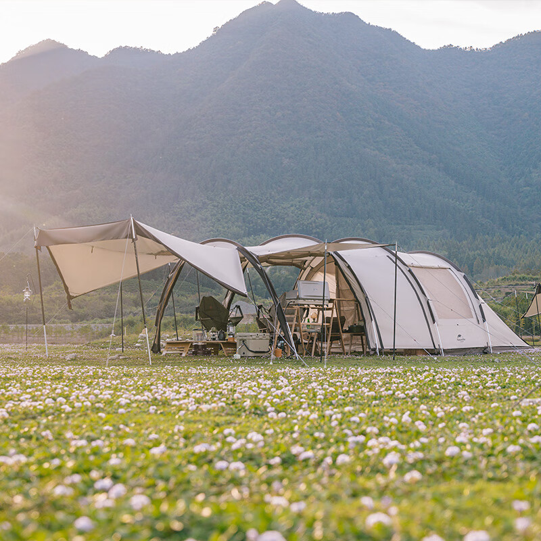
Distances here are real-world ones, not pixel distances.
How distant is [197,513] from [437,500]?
1092 mm

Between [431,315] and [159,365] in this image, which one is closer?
[159,365]

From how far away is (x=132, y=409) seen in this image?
5.48 m

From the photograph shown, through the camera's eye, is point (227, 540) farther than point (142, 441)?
No

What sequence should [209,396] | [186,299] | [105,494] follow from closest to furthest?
[105,494] < [209,396] < [186,299]

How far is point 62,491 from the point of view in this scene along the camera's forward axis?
9.11 ft

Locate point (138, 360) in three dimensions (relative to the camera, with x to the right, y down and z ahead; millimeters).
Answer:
(-2850, 1946, 12711)

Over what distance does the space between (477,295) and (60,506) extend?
14195 mm

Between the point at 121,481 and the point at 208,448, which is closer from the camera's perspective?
the point at 121,481

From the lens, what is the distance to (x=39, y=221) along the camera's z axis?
67500 mm

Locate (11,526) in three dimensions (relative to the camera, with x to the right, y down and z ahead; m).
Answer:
(-1.04, 1.03, 2.38)

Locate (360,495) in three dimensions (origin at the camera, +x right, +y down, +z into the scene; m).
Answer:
(0.44, 1.11, 2.90)

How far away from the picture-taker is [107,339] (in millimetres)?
20719

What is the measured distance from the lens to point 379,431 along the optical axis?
441 centimetres

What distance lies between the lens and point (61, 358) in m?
13.0

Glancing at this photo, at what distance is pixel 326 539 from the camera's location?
225 cm

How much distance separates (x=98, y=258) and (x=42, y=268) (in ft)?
116

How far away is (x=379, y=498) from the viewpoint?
9.22ft

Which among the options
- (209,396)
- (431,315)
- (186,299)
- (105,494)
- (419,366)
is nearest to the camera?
(105,494)

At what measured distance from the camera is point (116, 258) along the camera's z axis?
569 inches

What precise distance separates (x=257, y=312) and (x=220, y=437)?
10559mm

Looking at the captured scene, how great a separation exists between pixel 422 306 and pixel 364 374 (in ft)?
20.1

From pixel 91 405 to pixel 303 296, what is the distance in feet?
26.7
